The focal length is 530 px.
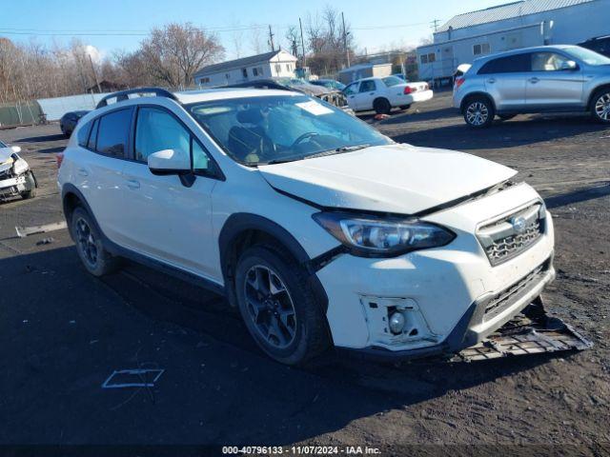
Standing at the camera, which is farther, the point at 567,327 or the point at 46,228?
the point at 46,228

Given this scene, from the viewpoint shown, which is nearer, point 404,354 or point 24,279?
point 404,354

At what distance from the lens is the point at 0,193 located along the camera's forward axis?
430 inches

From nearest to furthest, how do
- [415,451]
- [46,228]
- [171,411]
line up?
1. [415,451]
2. [171,411]
3. [46,228]

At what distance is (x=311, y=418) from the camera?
9.71 ft

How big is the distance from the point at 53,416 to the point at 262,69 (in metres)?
70.0

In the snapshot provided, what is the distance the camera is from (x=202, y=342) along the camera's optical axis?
4.00 metres

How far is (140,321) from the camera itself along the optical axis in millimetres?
4492

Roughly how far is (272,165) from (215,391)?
4.95 feet

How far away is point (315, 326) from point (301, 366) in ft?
1.46

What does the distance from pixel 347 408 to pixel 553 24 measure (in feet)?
142

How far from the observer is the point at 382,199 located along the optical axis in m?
2.93

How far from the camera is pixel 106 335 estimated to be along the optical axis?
4.29 m

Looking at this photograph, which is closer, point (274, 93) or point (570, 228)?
point (274, 93)

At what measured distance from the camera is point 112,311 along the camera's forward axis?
4.76 meters

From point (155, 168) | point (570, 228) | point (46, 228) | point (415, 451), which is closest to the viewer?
point (415, 451)

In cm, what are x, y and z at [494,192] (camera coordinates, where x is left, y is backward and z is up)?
(-115, -322, 22)

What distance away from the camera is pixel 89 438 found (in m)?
3.01

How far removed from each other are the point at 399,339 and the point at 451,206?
80 cm

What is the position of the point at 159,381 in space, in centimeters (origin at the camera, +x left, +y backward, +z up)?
(96, -351, -101)

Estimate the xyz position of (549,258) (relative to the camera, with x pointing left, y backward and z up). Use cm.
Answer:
(-157, -341, -19)

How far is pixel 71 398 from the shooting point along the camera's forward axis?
11.3 ft

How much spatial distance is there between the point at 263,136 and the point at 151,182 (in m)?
1.02
